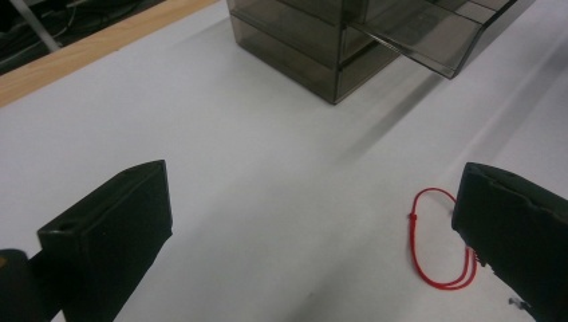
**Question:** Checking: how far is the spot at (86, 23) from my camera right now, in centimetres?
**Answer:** 149.5 centimetres

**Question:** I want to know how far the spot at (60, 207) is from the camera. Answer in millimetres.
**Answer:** 203 millimetres

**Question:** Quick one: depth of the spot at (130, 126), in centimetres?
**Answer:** 24.3 centimetres

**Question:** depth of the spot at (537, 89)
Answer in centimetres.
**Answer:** 24.0 centimetres

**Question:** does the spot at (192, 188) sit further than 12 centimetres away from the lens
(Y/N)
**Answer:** Y

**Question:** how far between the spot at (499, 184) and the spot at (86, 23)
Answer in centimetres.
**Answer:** 192.6 centimetres

